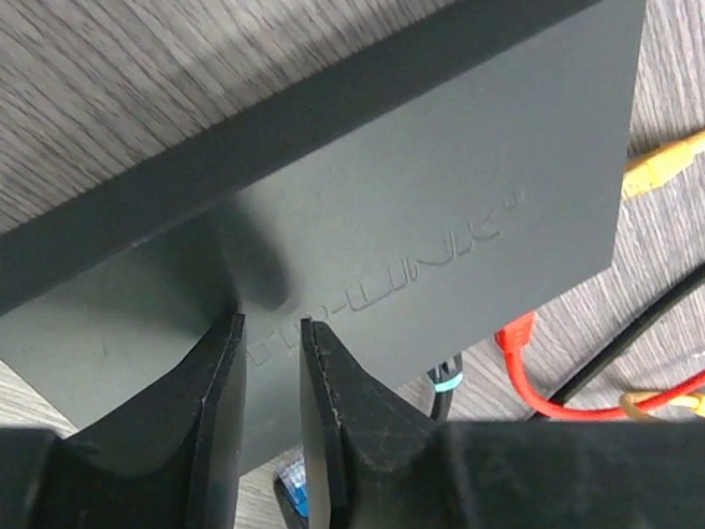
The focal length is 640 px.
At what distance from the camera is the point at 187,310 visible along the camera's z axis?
13.7 centimetres

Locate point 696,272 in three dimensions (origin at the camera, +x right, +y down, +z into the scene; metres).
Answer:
(0.156, 0.003, 0.308)

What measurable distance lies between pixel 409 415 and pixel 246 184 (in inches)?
2.33

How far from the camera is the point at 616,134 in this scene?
0.553 ft

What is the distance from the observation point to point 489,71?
0.442ft

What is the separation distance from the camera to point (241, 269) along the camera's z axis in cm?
13.7

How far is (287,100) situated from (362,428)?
8.5 centimetres

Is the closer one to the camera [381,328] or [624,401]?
[381,328]

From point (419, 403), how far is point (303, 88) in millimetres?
165

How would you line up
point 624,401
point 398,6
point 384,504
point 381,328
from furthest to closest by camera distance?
point 624,401 → point 381,328 → point 398,6 → point 384,504

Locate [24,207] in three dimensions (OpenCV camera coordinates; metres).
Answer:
(-0.072, -0.012, 0.131)

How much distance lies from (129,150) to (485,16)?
85 mm

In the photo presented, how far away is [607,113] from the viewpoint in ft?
0.53

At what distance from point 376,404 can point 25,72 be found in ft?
0.30

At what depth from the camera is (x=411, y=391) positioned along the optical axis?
259 mm

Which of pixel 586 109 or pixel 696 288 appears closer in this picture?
pixel 586 109

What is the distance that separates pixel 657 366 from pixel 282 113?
0.998 ft

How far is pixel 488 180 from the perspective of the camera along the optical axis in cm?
15.6

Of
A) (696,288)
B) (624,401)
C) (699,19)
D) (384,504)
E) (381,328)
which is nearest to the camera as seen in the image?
(384,504)

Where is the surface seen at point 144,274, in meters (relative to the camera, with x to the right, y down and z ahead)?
(-0.043, 0.002, 0.126)

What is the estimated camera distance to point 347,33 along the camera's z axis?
0.471ft

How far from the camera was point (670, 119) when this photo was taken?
0.23 meters

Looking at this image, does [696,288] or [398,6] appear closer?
[398,6]
